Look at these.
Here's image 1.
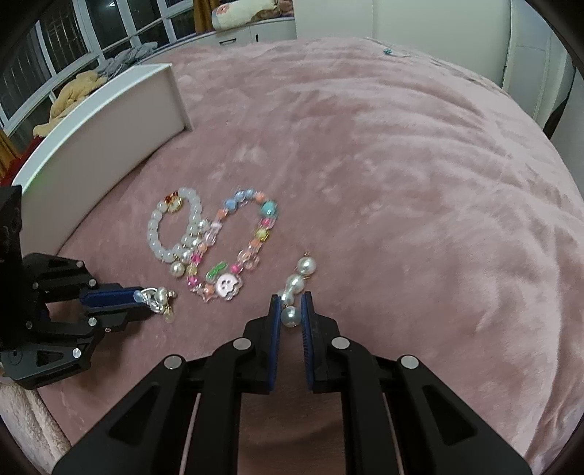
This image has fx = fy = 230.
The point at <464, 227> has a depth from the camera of 13.1cm.
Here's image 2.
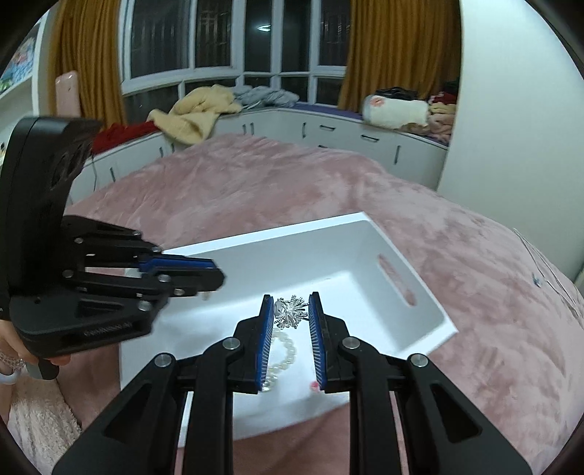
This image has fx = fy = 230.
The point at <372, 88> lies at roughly 150.2cm from the camera.
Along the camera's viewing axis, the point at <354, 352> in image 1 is 7.4cm out.
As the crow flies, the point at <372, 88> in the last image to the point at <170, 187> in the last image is 181.5cm.
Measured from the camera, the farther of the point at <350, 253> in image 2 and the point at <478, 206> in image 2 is the point at <478, 206> in image 2.
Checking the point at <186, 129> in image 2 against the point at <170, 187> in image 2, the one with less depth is the point at <170, 187> in image 2.
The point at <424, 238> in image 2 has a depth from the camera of 40.5cm.
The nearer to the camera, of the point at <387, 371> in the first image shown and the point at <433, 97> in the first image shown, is the point at <387, 371> in the first image shown.
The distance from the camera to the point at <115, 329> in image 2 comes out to 7.2cm.
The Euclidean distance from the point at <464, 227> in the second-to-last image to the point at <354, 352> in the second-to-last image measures 13.2cm.
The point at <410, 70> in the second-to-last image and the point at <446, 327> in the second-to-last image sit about 42.4cm from each other.
